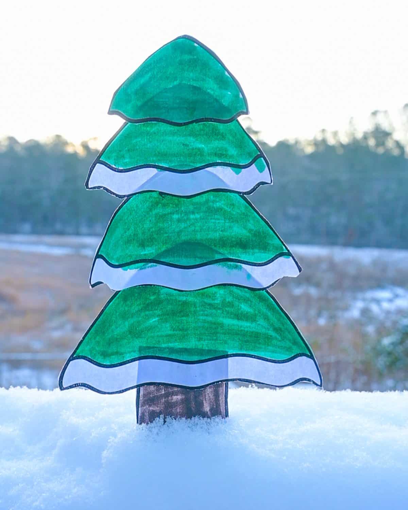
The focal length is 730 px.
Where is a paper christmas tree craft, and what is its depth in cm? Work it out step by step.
Position in the image: (187, 250)
Edge pixels: (178, 38), (190, 415)
Span in the image = √((190 − 178)² + (415 − 38)²) = 377 px
Physical span ≈ 25.4 cm
Depth = focal length × physical span ÷ span in the image = 730 × 25.4 ÷ 377 = 49.2 cm
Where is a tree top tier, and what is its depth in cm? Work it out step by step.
Position in the image: (180, 87)
Edge pixels: (114, 93), (238, 84)
Span in the image = √((238 − 114)² + (93 − 84)²) = 124 px
Physical span ≈ 8.4 cm
Depth = focal length × physical span ÷ span in the image = 730 × 8.4 ÷ 124 = 49.5 cm
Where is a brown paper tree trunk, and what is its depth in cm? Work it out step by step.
Position in the image: (181, 402)
Edge pixels: (136, 404), (227, 400)
Span in the image = √((227 − 136)² + (404 − 400)²) = 91 px
Physical span ≈ 6.3 cm
Depth = focal length × physical span ÷ span in the image = 730 × 6.3 ÷ 91 = 50.5 cm
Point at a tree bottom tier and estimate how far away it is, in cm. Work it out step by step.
Position in the image: (190, 340)
Edge pixels: (78, 344), (302, 338)
Span in the image = √((302 − 78)² + (344 − 338)²) = 224 px
Physical span ≈ 15.1 cm
Depth = focal length × physical span ÷ span in the image = 730 × 15.1 ÷ 224 = 49.2 cm
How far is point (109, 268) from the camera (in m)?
0.492
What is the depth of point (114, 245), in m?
0.497
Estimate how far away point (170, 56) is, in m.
0.496
